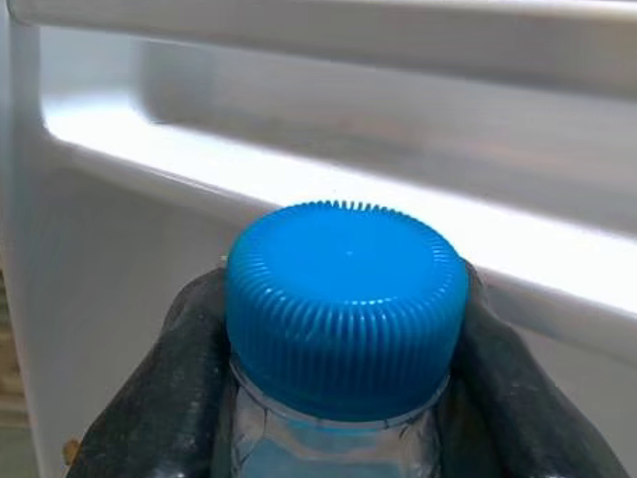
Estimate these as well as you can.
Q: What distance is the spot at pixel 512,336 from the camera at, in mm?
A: 74 mm
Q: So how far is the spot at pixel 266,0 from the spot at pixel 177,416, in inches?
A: 3.4 in
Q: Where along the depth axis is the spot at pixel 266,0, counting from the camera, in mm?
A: 115 mm
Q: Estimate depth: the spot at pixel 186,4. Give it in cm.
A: 13.0 cm
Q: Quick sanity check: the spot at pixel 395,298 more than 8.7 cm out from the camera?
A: no
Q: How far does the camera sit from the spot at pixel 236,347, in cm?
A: 7.0 cm
